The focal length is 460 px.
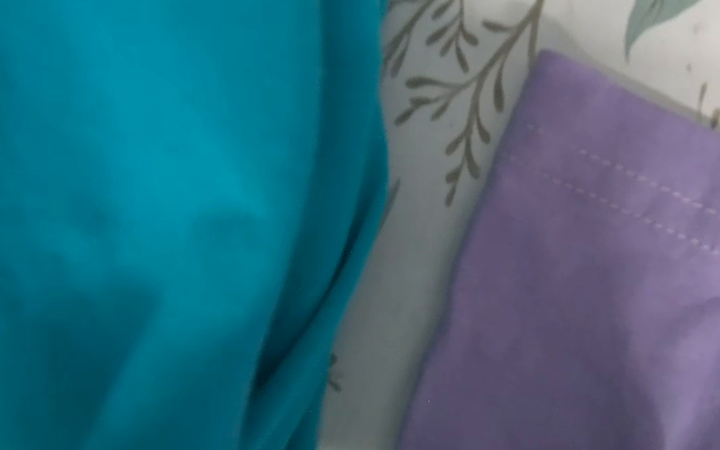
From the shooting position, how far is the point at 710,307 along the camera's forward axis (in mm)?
81

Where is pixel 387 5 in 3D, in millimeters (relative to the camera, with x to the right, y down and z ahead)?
(7, -43, 99)

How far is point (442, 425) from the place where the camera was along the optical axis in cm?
9.7

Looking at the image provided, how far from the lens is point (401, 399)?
0.325 ft

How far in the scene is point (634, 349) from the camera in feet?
0.279

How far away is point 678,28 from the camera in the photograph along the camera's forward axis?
0.084 m

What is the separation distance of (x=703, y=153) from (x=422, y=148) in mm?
59

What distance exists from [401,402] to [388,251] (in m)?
0.031

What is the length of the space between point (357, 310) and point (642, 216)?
0.208ft

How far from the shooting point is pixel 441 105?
97 millimetres

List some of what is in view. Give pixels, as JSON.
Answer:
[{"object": "teal t-shirt", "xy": [55, 182]}]

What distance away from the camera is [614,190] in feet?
0.284

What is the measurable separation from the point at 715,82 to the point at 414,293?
0.076 meters

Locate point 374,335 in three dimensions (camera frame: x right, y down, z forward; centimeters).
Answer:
(0.4, 2.2, 10.0)

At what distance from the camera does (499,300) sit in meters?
0.093
